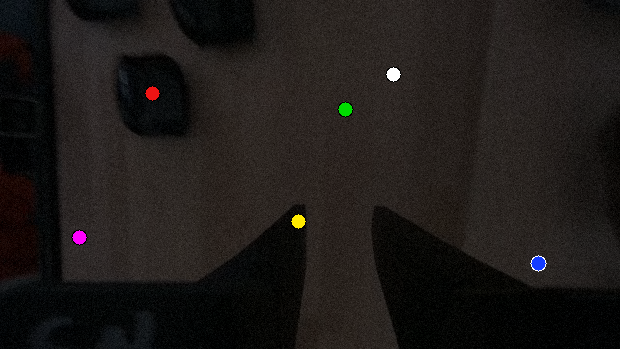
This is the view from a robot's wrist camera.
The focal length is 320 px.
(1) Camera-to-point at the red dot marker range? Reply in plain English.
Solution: The point at the red dot marker is at a depth of 33.1 centimetres.
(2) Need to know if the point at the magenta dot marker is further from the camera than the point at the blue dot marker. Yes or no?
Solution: Yes.
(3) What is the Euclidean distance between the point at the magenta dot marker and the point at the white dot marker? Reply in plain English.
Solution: distance from the point at the magenta dot marker to the point at the white dot marker is roughly 42.0 centimetres
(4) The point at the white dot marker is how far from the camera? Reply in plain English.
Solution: The point at the white dot marker appears at a camera distance of 32.6 centimetres.
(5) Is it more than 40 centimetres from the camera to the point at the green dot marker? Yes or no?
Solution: No.
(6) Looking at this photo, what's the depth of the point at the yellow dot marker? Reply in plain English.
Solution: The distance from the camera to the point at the yellow dot marker is 9.1 centimetres.
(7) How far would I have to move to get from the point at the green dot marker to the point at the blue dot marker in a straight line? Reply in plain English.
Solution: Between the point at the green dot marker and the point at the blue dot marker, the distance is 25.4 centimetres.
